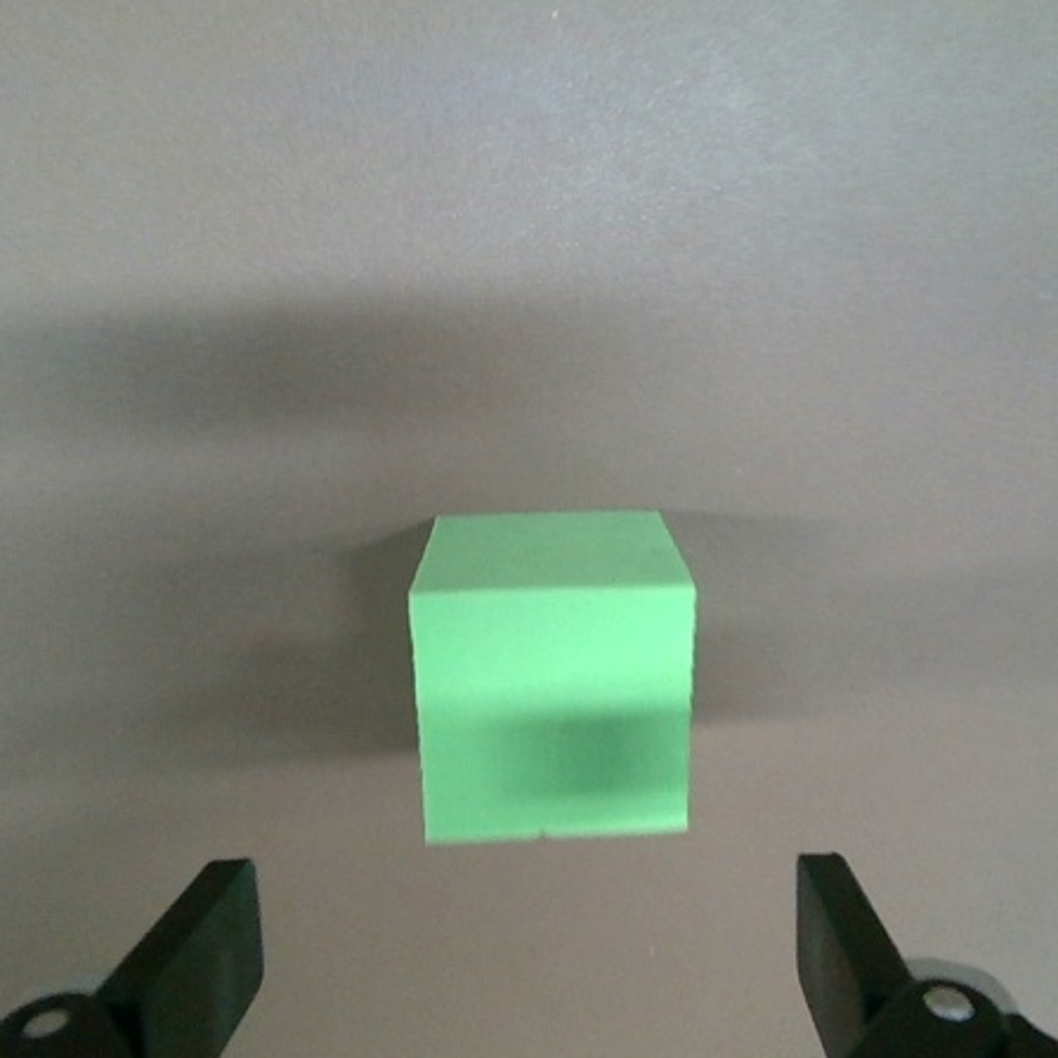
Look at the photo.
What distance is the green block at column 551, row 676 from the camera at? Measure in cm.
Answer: Approximately 18.5 centimetres
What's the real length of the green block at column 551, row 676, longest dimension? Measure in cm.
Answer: Approximately 8.0 centimetres
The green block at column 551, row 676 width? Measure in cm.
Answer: Approximately 5.6 centimetres
